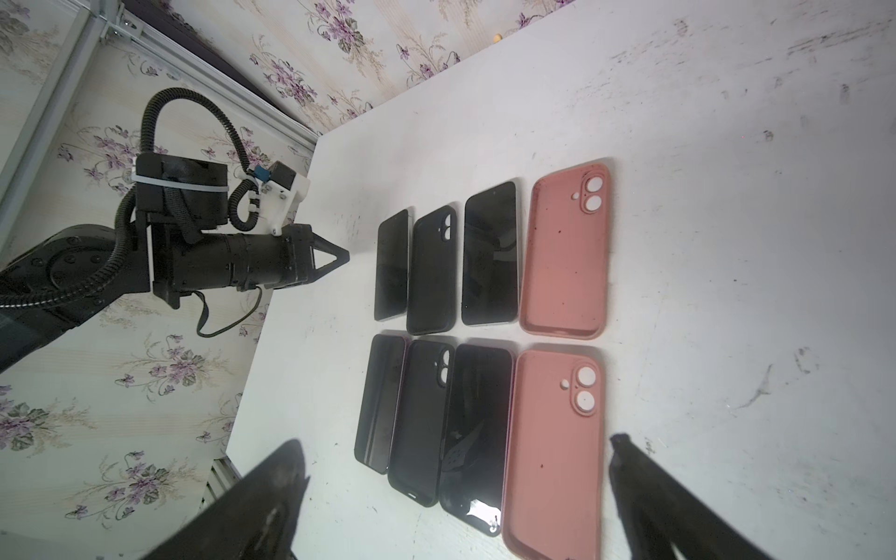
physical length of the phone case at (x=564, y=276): 6 inches
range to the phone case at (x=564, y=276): 11 inches
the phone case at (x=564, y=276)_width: 3 inches
